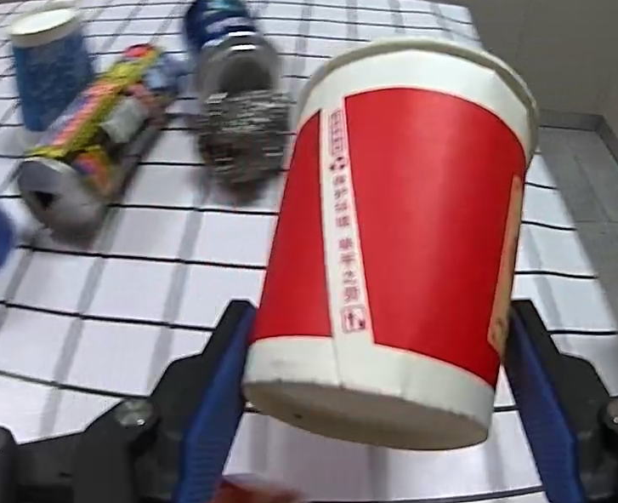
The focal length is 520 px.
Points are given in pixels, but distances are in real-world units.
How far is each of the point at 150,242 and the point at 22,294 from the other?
7.4 cm

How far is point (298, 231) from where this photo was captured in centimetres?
10.0

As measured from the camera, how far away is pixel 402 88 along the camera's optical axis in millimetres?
104

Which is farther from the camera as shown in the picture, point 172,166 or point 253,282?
point 172,166

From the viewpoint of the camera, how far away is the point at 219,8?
1.038 feet

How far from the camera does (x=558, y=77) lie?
1.637 m

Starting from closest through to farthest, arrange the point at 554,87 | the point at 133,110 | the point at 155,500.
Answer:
the point at 155,500
the point at 133,110
the point at 554,87

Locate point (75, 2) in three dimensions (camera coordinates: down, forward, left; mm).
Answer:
(-268, 497, 276)

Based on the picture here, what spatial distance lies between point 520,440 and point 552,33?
5.641ft

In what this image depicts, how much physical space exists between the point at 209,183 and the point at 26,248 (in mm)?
112

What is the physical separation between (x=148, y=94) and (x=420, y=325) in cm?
25.7

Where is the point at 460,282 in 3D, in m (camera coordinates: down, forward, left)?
(0.006, 0.089, -0.027)

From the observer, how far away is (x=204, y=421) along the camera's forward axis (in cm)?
8.6

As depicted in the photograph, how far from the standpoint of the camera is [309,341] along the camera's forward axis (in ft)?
0.283

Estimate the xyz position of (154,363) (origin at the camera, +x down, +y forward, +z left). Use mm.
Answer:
(49, 213, 67)

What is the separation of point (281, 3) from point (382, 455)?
0.440 meters

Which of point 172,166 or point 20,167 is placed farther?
point 172,166

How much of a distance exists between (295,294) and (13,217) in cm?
24.7

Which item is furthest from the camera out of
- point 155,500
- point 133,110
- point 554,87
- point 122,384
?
point 554,87

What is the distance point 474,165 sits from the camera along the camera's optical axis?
98 millimetres

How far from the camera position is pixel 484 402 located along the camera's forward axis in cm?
8.5

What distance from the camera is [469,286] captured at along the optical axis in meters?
0.090
